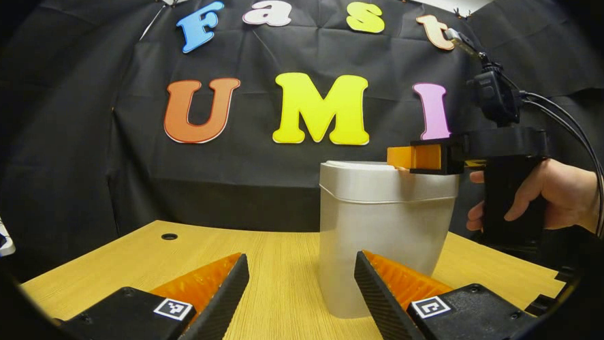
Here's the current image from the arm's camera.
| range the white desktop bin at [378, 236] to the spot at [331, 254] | 76 millimetres |
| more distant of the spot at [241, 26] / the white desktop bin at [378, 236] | the spot at [241, 26] |
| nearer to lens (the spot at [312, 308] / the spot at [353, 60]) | the spot at [312, 308] |
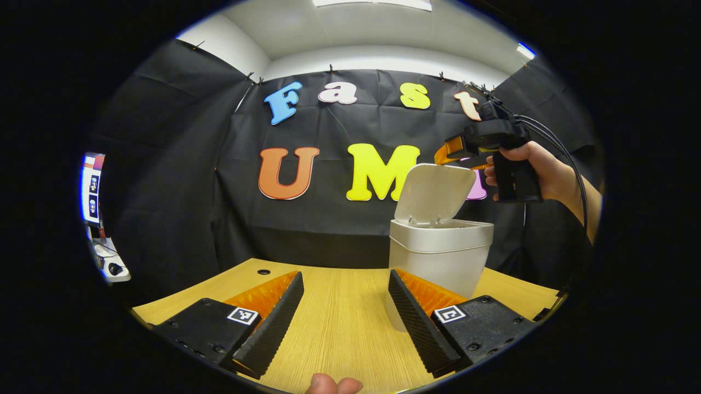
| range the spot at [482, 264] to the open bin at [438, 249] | 126 millimetres |
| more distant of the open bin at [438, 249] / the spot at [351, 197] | the spot at [351, 197] |
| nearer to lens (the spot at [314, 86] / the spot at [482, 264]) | the spot at [482, 264] |
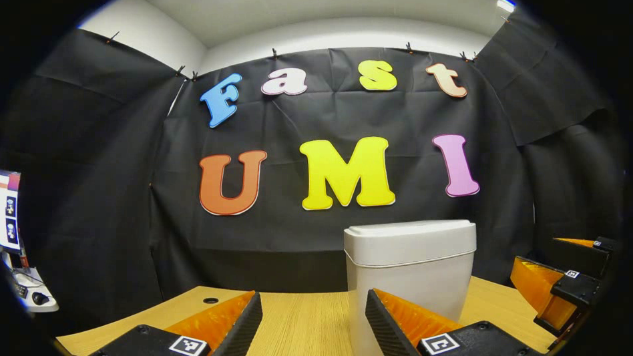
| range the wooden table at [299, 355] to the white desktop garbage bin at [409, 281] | 277 millimetres |
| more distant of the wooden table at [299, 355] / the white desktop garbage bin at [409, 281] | the wooden table |
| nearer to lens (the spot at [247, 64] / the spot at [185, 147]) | the spot at [185, 147] |
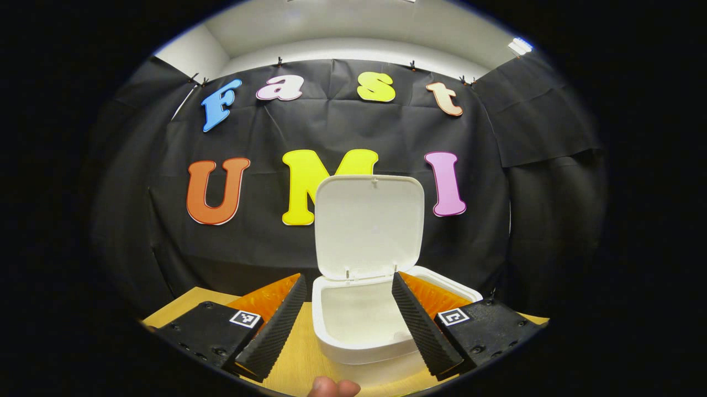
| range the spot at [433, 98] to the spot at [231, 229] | 1086 millimetres |
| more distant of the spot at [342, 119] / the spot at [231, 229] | the spot at [342, 119] |
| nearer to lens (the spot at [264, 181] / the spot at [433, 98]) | the spot at [264, 181] |
